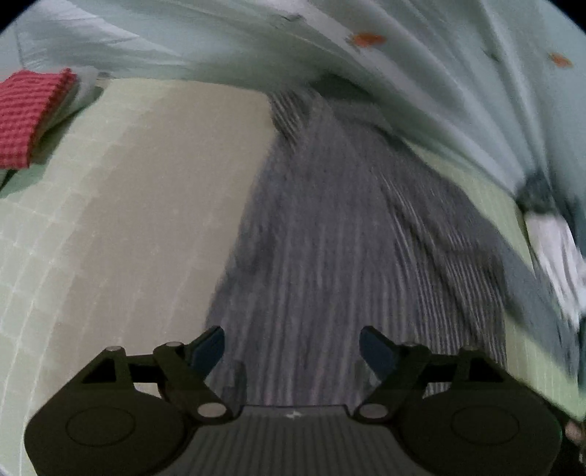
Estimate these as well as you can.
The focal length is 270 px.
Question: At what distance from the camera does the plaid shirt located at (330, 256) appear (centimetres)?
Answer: 25.0 centimetres.

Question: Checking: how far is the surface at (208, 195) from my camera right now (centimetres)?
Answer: 28.3 centimetres.

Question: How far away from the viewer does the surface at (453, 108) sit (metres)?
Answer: 0.371 metres.

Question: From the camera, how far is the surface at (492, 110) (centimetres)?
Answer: 35.3 centimetres.

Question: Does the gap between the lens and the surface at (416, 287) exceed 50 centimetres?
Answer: Nope.

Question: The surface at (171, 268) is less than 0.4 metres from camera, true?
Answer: Yep.

